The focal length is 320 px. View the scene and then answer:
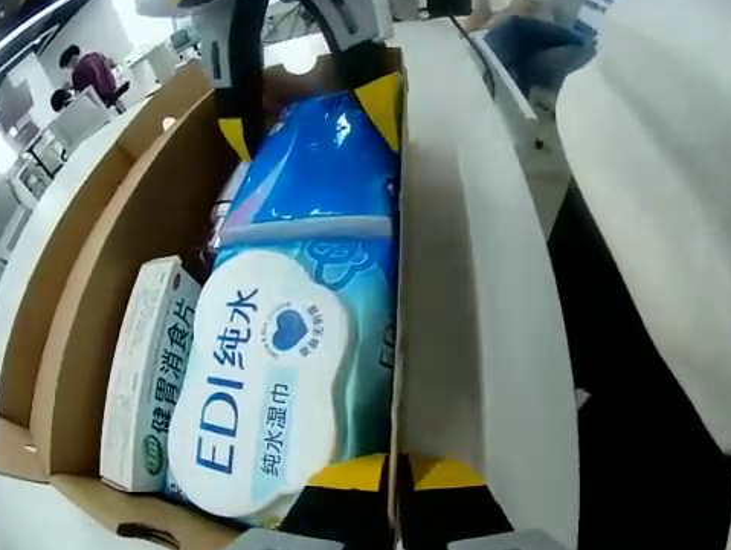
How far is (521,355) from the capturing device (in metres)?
0.159

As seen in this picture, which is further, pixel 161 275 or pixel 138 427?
pixel 161 275

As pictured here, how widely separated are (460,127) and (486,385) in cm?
23.2

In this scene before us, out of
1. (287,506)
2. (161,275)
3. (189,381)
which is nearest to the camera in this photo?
(287,506)

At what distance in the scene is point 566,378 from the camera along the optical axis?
5.80 inches

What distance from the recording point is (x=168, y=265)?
14.6 cm

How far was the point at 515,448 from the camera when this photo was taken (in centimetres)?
13.4

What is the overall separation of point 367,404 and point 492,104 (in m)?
0.323

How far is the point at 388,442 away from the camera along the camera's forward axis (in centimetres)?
11.0

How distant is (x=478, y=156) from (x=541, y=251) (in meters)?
0.103

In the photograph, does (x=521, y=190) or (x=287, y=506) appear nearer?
(x=287, y=506)

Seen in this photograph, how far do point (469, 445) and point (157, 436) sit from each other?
0.154 metres

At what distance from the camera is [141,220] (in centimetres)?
15.6

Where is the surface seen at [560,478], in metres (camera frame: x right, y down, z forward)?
(0.101, 0.104, 0.120)

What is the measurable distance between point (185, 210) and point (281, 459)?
6.89 inches

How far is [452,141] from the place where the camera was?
0.860 feet

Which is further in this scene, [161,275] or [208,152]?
[208,152]

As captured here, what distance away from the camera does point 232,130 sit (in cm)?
18.8

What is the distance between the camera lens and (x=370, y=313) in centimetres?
12.7

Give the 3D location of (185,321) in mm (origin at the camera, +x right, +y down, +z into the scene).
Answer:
(-95, 22, 149)

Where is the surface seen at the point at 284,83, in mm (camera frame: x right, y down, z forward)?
(-66, -153, 218)

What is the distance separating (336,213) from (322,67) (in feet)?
0.469

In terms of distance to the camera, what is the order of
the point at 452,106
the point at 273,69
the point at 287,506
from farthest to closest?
the point at 452,106 → the point at 273,69 → the point at 287,506
